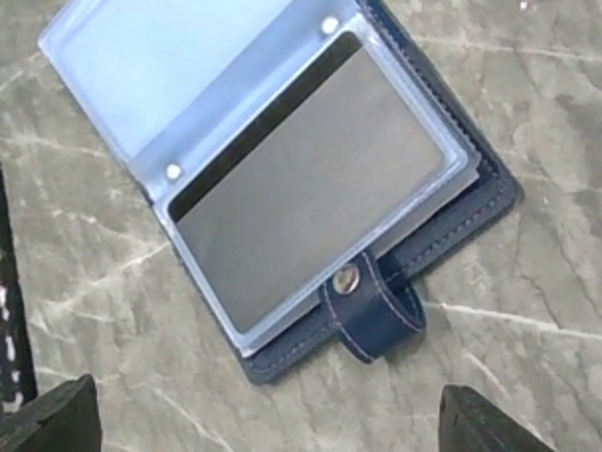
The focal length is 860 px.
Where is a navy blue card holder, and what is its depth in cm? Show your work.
Pixel: (290, 131)
Opposite edges: (150, 206), (398, 24)
Size in pixels = sqrt((398 - 150)^2 + (206 - 24)^2) = 308 px
Actual size ≈ 10.1 cm
Distance = focal length * actual size / size in pixels = 860 * 10.1 / 308 = 28.2 cm
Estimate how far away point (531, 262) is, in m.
0.247
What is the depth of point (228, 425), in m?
0.294
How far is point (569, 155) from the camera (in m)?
0.242
